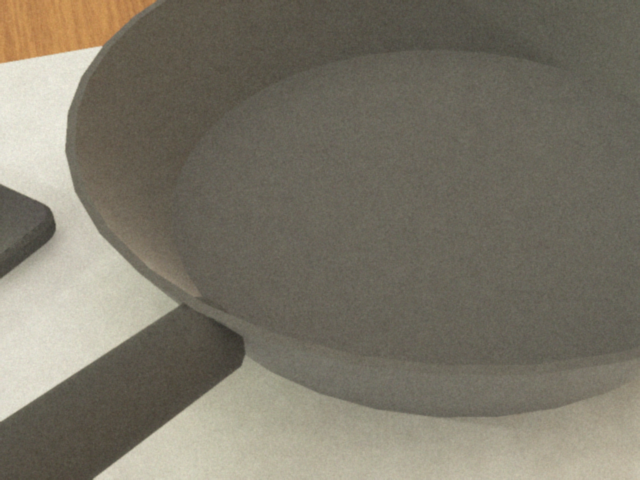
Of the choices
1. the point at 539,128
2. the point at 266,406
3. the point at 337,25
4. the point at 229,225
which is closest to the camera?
the point at 266,406

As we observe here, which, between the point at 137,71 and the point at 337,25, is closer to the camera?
the point at 137,71

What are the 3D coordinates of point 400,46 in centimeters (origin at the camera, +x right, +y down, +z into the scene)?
(3.3, -8.0, 40.6)

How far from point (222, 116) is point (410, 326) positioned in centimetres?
13.0

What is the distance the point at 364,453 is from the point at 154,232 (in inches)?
3.91

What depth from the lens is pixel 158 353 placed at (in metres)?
0.23

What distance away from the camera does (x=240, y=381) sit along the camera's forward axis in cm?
28.0

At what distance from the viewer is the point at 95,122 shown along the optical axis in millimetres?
313

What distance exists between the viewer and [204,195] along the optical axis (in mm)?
338

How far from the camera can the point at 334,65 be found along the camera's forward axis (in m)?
0.40

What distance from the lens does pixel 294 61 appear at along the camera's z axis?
39.5cm

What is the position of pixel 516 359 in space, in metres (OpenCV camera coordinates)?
(0.056, 0.034, 0.277)

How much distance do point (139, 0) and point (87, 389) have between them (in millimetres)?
1677

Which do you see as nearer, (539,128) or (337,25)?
(539,128)

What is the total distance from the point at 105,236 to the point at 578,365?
0.412 ft

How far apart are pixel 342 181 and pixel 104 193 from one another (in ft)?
0.29

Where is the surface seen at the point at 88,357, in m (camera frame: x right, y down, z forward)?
(-0.068, 0.035, 0.289)

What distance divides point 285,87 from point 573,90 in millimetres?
112

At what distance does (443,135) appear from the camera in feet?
1.18

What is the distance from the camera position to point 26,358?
0.949ft

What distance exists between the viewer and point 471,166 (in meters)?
0.34

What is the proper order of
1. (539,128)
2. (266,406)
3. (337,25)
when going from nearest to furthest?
1. (266,406)
2. (539,128)
3. (337,25)
